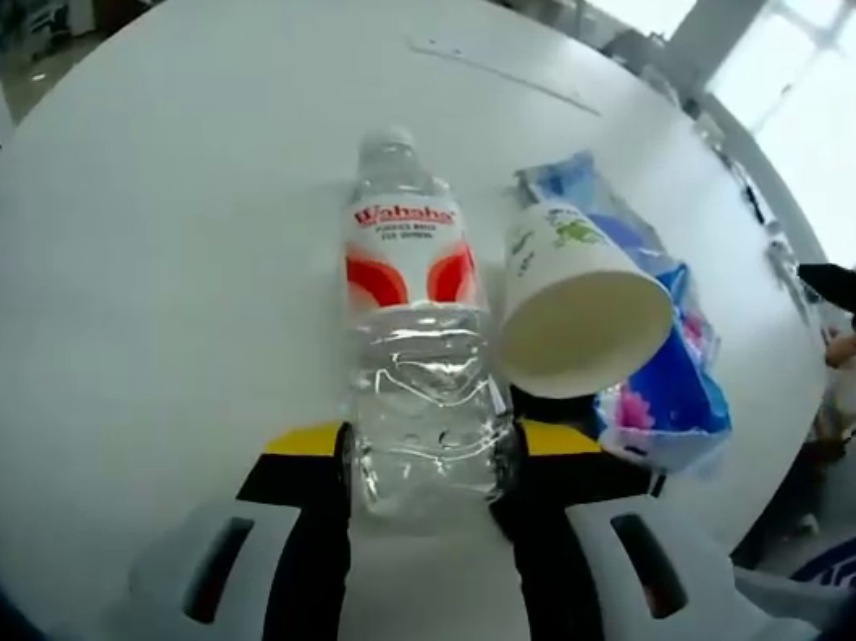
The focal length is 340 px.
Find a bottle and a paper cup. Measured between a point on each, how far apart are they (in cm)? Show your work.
Bottle: at (430, 414), depth ≈ 9.9 cm
Paper cup: at (585, 318), depth ≈ 11.1 cm
Difference in the image plane ≈ 6.2 cm
Depth difference = 11.1 - 9.9 = 1.2 cm
Straight-line distance = sqrt(difference in the image plane^2 + depth difference^2) = sqrt(6.2^2 + 1.2^2) = 6.3 cm
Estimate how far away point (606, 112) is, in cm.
44.2
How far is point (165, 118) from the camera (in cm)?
18.5
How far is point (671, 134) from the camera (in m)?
0.569
